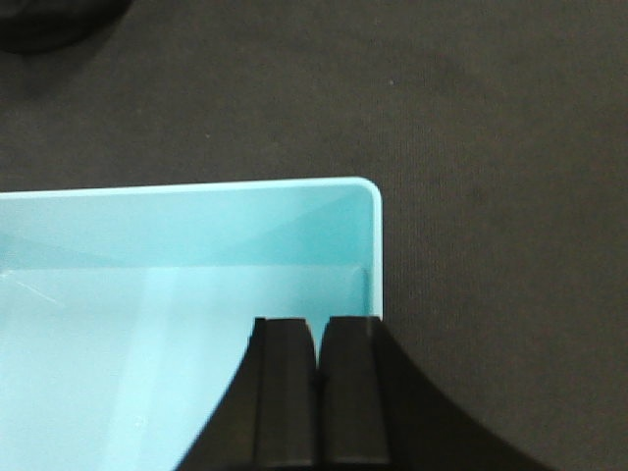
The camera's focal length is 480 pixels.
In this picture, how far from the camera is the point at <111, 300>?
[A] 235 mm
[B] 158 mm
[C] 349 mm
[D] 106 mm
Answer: [C]
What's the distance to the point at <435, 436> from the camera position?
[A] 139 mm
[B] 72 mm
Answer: [B]
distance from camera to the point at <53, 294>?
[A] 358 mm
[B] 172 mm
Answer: [A]
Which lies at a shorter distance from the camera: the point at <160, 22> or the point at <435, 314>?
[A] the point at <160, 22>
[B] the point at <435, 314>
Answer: [B]
